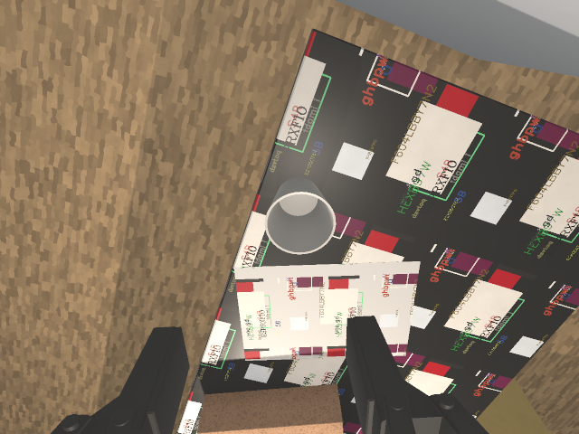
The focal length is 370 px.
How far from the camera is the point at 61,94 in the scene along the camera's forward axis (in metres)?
1.25

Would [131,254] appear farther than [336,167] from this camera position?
Yes

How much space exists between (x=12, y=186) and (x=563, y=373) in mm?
2670

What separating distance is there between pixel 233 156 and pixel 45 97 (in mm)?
655

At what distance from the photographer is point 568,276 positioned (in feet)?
1.99

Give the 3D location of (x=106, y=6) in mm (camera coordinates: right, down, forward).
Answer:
(-559, -642, 1129)

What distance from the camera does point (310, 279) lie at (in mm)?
603

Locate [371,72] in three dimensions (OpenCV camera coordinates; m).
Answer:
(0.101, -0.179, 0.458)

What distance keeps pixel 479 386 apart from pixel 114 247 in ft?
4.49

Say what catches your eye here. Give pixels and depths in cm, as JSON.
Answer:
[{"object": "cup", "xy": [299, 218], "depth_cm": 53.9}]

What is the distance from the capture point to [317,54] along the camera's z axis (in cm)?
44.8

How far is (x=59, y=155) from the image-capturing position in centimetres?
134.2

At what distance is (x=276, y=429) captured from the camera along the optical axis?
65.6cm

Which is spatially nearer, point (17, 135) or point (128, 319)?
point (17, 135)

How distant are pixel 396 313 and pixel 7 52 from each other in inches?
55.11

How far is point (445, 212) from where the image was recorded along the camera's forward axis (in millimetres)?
548

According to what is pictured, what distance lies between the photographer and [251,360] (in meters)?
0.69

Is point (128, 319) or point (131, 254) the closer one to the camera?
point (131, 254)
